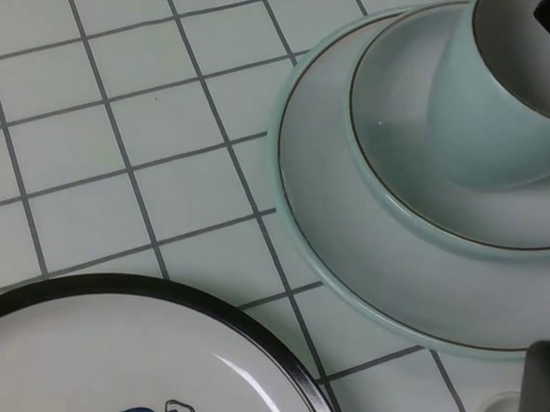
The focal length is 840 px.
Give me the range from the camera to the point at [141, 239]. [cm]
36.7 cm
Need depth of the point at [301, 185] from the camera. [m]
0.369 m
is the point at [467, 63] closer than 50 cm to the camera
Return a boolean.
True
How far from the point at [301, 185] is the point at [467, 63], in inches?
3.6 in
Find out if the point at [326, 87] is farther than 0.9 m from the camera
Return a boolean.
False
